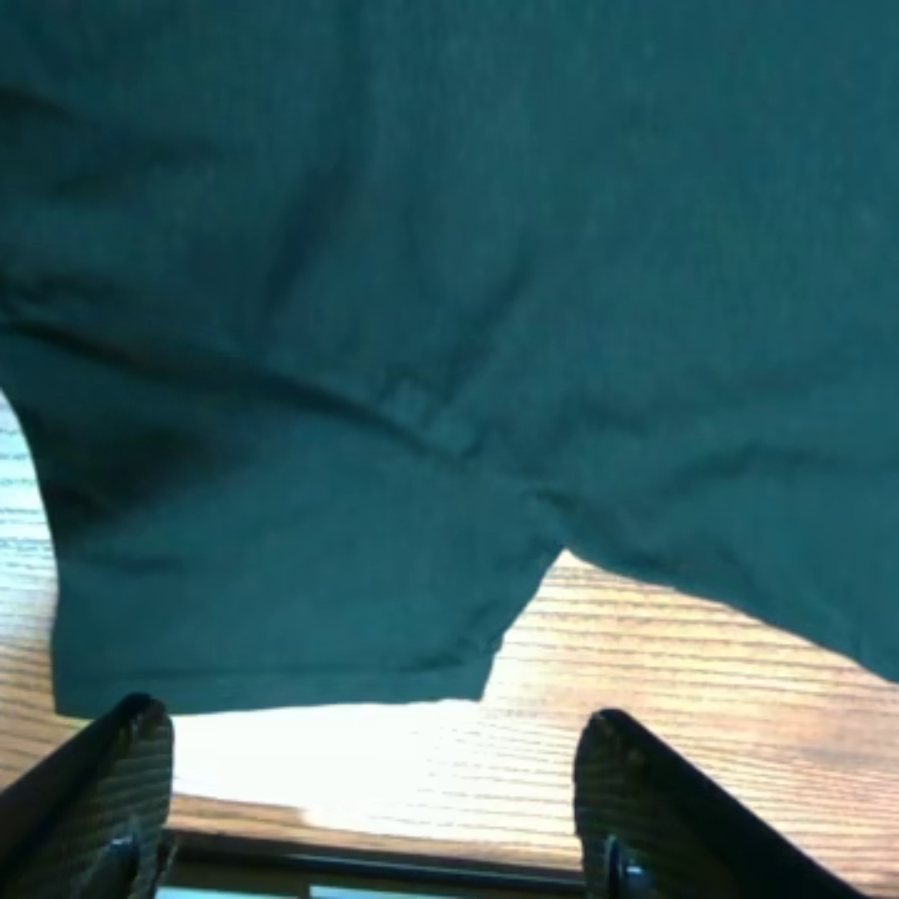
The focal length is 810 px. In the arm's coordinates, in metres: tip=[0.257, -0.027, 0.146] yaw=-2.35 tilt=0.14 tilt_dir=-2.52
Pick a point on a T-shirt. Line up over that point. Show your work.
T-shirt: pixel (458, 285)
Spot straight below the gripper: (303, 318)
Gap right in the picture ≈ 0.045 m
Gap up in the picture ≈ 0.008 m
Picture right, in the arm's axes = (cos(yaw), sin(yaw)) = (cos(-2.35), sin(-2.35)) = (-0.703, -0.711)
Picture up, in the arm's axes = (-sin(yaw), cos(yaw)) = (0.711, -0.703)
Move = gap right × picture right + gap up × picture up = 0.045 × (-0.703, -0.711) + 0.008 × (0.711, -0.703) = (-0.026, -0.038) m
New position = tip + move = (0.257, -0.027) + (-0.026, -0.038) = (0.231, -0.065) m
Distance to move = √((-0.026)² + (-0.038)²) = 0.046 m
Lined up before moving (within 0.02 m)? 0.046 ≥ 0.02, so no
